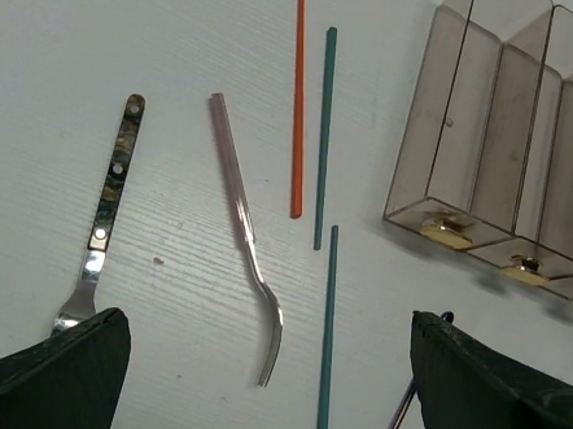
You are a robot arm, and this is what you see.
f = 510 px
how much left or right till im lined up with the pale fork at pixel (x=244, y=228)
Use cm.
left: 2.6 centimeters

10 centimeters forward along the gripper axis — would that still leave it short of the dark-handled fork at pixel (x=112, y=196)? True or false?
true

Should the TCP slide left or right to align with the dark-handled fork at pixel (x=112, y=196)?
left

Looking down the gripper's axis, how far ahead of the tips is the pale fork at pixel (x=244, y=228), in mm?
approximately 173 millimeters

